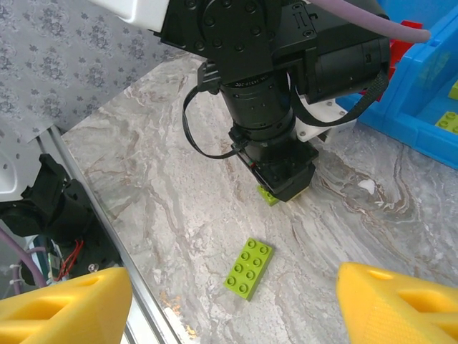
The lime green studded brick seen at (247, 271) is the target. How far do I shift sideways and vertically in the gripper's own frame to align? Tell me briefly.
Move 1.9 cm to the right and 16.3 cm down.

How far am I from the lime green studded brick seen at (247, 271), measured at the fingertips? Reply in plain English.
Straight-line range from the fingertips to the lime green studded brick seen at (247, 271): 23.4 cm.

